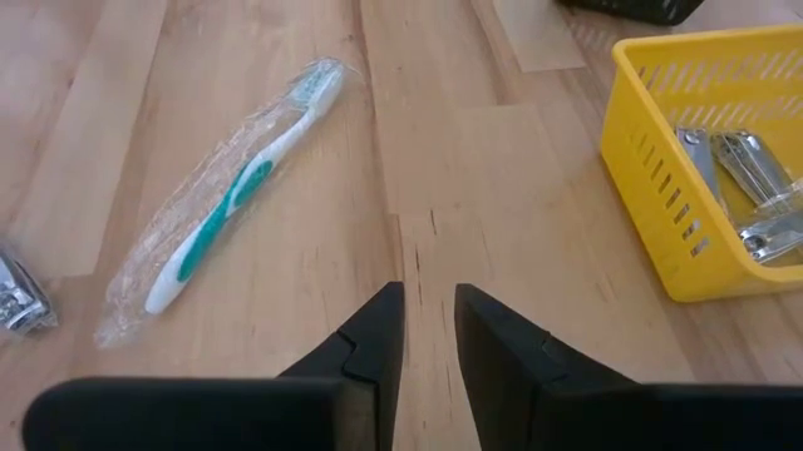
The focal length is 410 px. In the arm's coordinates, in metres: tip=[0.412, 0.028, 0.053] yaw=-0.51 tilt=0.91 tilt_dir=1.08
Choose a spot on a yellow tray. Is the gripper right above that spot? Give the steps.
Yellow tray: at (653, 163)
Spot straight below the gripper: (429, 357)
Error right in the image ≈ 0.091 m
Error up in the image ≈ 0.066 m
Image right, in the arm's axes = (cos(yaw), sin(yaw)) = (cos(-0.51), sin(-0.51)) = (0.873, -0.488)
Image up, in the arm's axes = (-sin(yaw), cos(yaw)) = (0.488, 0.873)
Move = error right * image right + error up * image up = 0.091 * (0.873, -0.488) + 0.066 * (0.488, 0.873) = (0.112, 0.013) m
Goal = tip + move = (0.412, 0.028) + (0.112, 0.013) = (0.524, 0.041) m
Distance to move = sqrt(0.112^2 + 0.013^2) = 0.113 m
Lined up (within 0.02 m)? 0.113 >= 0.02, so no
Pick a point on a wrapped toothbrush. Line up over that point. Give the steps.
Wrapped toothbrush: at (226, 201)
Spot straight below the gripper: (429, 357)
Error right in the image ≈ -0.094 m
Error up in the image ≈ 0.070 m
Image right, in the arm's axes = (cos(yaw), sin(yaw)) = (cos(-0.51), sin(-0.51)) = (0.873, -0.488)
Image up, in the arm's axes = (-sin(yaw), cos(yaw)) = (0.488, 0.873)
Move = error right * image right + error up * image up = -0.094 * (0.873, -0.488) + 0.070 * (0.488, 0.873) = (-0.048, 0.107) m
Goal = tip + move = (0.412, 0.028) + (-0.048, 0.107) = (0.364, 0.135) m
Distance to move = sqrt((-0.048)^2 + 0.107^2) = 0.117 m
Lined up already (within 0.02 m)? 0.117 >= 0.02, so no
